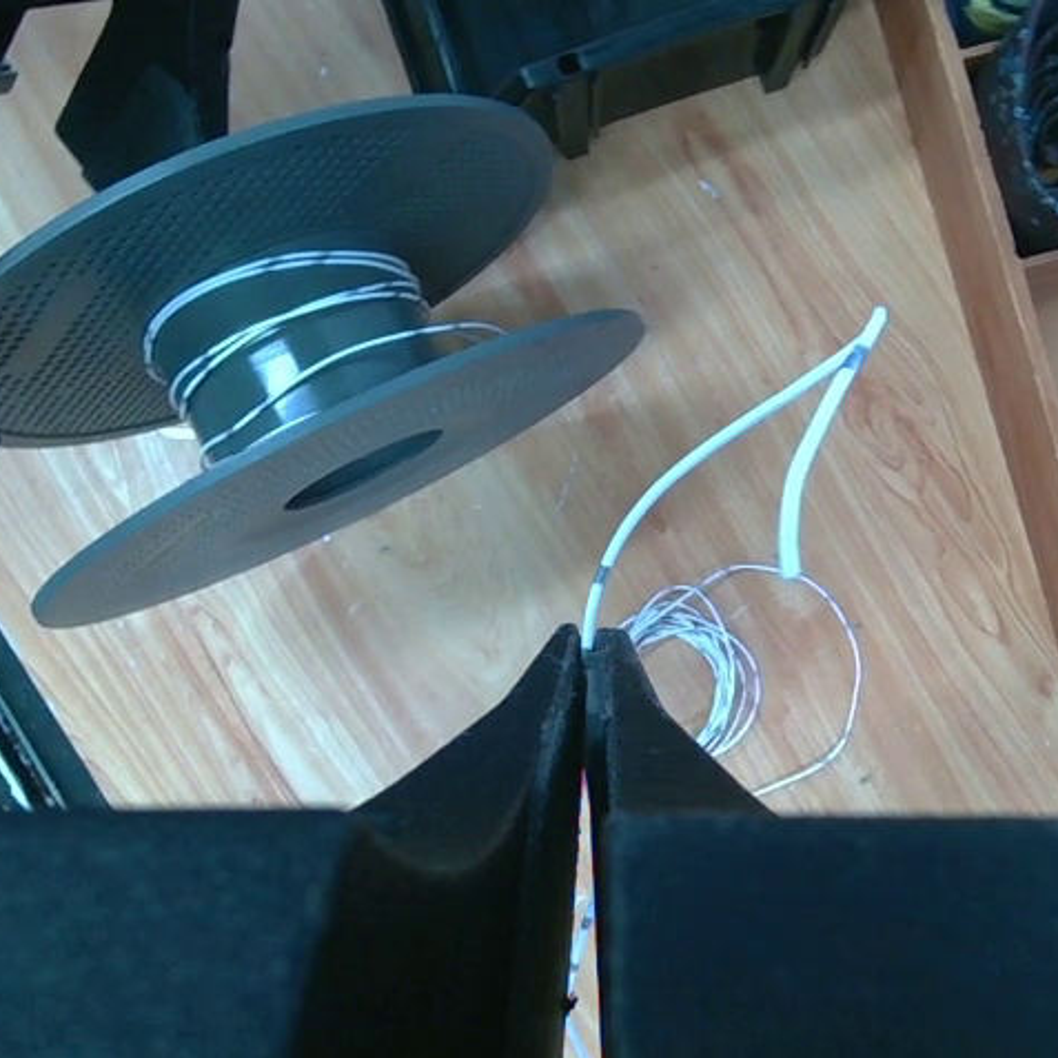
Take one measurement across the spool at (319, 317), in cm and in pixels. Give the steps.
Physical span ≈ 16.6 cm
Endpoints: (22, 445), (520, 231)
Span in pixels = √((520 - 22)² + (445 - 231)²) = 542 px
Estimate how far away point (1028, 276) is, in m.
0.385
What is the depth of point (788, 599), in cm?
41.1
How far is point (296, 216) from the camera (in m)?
0.234
